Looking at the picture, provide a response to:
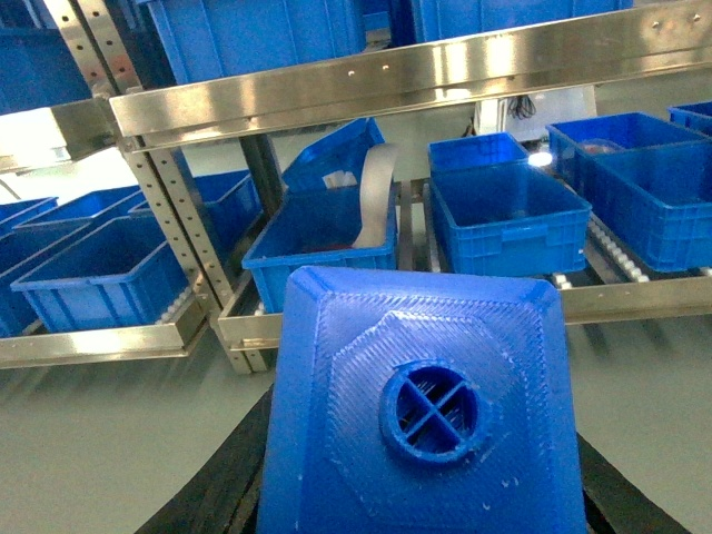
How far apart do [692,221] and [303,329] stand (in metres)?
1.160

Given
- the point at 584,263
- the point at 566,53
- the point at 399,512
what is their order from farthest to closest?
the point at 584,263 → the point at 566,53 → the point at 399,512

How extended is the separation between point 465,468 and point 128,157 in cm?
110.1

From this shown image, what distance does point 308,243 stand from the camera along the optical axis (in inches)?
59.31

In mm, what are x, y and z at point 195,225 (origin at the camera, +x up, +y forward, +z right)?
(134, 1107, -421)

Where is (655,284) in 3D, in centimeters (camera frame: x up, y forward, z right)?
(-1.1, 97.6, 63.7)

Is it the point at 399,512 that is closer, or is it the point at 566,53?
the point at 399,512

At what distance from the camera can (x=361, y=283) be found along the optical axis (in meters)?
0.070

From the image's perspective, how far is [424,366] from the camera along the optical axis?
0.065 meters

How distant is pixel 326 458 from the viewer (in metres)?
0.063

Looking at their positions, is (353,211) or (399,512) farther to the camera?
(353,211)

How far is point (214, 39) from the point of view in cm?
74.5

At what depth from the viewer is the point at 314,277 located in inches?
2.77

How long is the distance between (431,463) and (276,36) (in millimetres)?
820

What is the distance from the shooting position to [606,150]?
1.476 meters

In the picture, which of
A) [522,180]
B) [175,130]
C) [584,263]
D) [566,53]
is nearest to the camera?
[566,53]

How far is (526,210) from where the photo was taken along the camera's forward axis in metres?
1.425

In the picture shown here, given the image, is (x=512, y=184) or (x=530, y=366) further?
(x=512, y=184)

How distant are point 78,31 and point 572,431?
3.550 ft

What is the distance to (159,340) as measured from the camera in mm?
1171

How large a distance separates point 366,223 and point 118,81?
77.4 centimetres

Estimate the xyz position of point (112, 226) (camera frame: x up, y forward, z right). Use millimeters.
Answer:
(183, 1539, -871)
